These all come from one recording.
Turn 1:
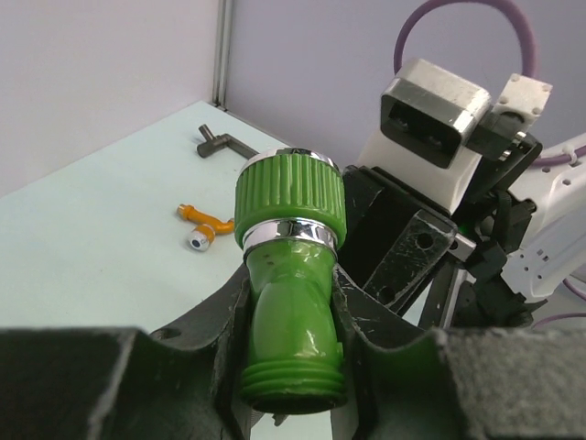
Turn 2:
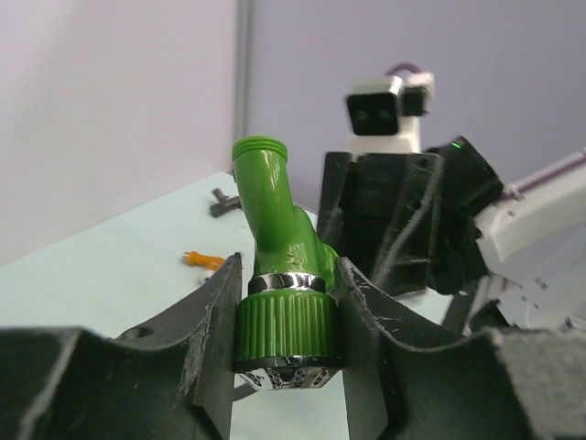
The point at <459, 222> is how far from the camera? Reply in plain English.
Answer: The point at <459, 222> lies at roughly 329 mm from the camera.
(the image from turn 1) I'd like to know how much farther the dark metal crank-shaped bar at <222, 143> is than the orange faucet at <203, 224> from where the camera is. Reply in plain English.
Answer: The depth gap between the orange faucet at <203, 224> and the farther dark metal crank-shaped bar at <222, 143> is 189 mm.
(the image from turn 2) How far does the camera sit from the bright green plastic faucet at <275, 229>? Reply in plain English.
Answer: By my estimate, the bright green plastic faucet at <275, 229> is 128 mm from the camera.
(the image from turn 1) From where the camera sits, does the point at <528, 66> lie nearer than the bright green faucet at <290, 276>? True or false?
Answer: false
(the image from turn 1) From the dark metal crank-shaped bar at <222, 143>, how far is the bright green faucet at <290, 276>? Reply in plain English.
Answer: The estimated distance from the bright green faucet at <290, 276> to the dark metal crank-shaped bar at <222, 143> is 745 mm.
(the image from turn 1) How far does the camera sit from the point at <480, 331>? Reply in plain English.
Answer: In camera coordinates, the point at <480, 331> has a depth of 34 mm.
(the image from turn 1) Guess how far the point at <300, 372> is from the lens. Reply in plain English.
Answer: The point at <300, 372> sits 74 mm from the camera.
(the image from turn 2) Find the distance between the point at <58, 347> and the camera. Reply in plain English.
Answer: The point at <58, 347> sits 33 mm from the camera.
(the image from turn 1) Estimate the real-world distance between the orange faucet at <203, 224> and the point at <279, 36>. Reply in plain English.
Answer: Straight-line distance, the orange faucet at <203, 224> to the point at <279, 36>: 493 mm.
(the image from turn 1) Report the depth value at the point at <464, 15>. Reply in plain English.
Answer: The camera is separated from the point at <464, 15> by 633 mm.
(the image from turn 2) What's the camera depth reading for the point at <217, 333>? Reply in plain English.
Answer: Measured from the camera, the point at <217, 333> is 75 mm away.
